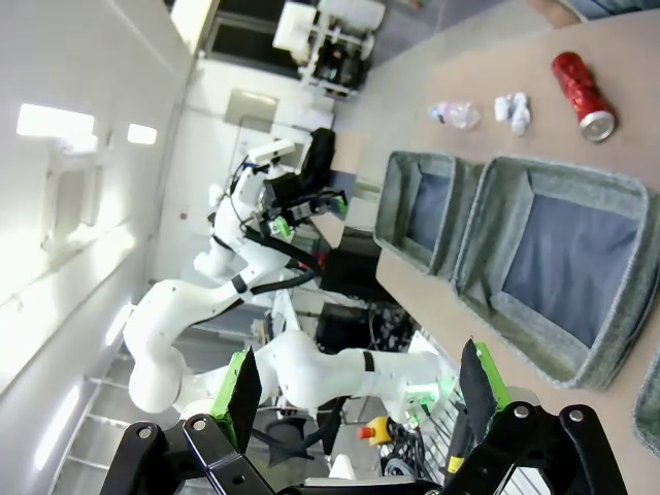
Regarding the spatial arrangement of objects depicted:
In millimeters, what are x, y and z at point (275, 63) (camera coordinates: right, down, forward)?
(-853, -3164, 5591)

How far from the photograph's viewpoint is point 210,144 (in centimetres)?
572.0

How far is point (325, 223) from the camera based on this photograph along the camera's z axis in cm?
218.0

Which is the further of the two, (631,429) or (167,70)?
(167,70)

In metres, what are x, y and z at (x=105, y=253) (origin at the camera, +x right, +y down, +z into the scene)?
(-2.309, -0.044, 3.469)

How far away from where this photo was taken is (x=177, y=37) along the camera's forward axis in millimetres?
4353

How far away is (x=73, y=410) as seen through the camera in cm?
265.9

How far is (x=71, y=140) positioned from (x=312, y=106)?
14.451 feet

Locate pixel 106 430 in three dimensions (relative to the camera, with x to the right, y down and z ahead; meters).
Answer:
(-1.994, 1.560, 2.746)

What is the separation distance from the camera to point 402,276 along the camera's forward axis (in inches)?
34.88

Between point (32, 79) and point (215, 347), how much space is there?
3.933 meters

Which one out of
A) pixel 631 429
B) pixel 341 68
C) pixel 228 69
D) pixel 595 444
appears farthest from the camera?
pixel 228 69

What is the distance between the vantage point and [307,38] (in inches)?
188.93

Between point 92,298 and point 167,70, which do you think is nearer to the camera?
point 92,298

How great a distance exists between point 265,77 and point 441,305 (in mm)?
5910

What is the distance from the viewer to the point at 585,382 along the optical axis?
29.4cm

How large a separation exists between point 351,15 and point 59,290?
15.477ft

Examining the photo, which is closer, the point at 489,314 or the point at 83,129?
the point at 489,314

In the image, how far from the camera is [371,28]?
4601 millimetres

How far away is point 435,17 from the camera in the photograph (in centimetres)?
290.1

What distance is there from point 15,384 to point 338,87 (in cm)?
501.9

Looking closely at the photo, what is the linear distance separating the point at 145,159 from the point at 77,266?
2164 millimetres

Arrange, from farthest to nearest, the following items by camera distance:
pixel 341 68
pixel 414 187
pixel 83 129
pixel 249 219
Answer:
pixel 341 68
pixel 83 129
pixel 414 187
pixel 249 219
